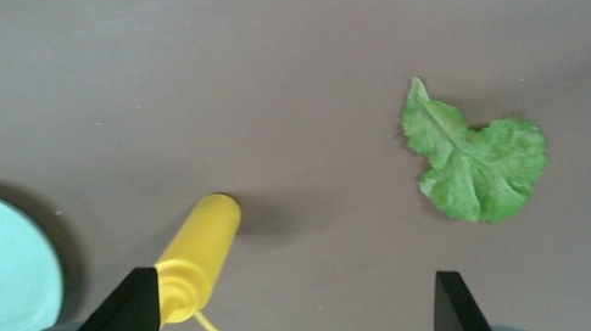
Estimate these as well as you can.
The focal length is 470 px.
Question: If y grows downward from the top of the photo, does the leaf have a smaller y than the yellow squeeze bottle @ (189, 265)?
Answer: Yes.

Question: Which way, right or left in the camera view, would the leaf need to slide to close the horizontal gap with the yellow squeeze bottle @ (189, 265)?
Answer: Left.

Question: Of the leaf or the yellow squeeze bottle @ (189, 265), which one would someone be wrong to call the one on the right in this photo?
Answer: The yellow squeeze bottle.

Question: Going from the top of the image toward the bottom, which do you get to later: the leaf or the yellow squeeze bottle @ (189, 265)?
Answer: The yellow squeeze bottle.

